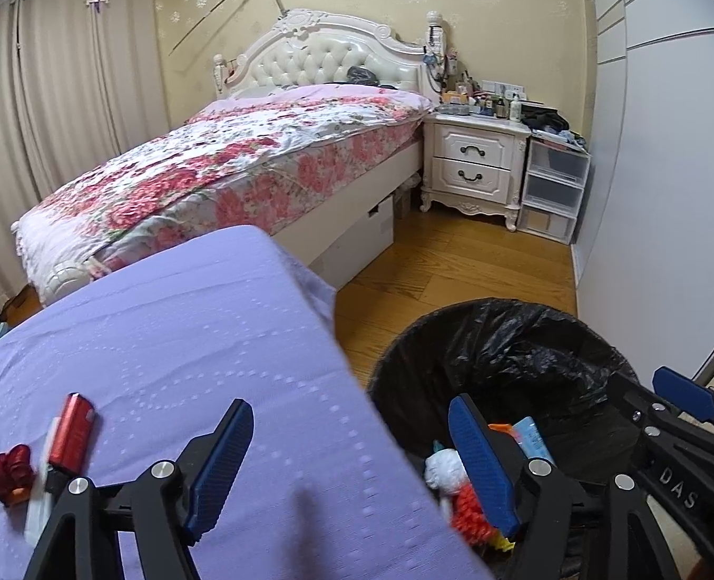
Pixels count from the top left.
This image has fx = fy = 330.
Tell me how far into the scene the purple cloth at [162, 345] sits, measured from the camera. In centimeters, please. A rough figure will do. Digits only. 20
How far from the camera would you say the white nightstand at [472, 166] is? In centimeters, please. A rough figure will do. Digits only. 148
How far does pixel [169, 259] lie from the point of view of this shot? In centimeters, please. A rough figure will do. Digits only. 30
distance camera the floral cover at [241, 161]
In centimeters, please. A rough figure will do. Digits only. 67
Where along the depth axis is pixel [126, 202], counting from the camera? In centimeters, please. A rough figure will do. Digits only. 49
How much further from the lens than pixel [192, 341] is pixel [439, 193]? In centimeters, please. A rough figure will do. Digits only. 146
What is the distance between the purple cloth at [162, 345] and the floral cover at [241, 161], measured point to point? In centimeters, please. A rough figure will do. Digits only. 59
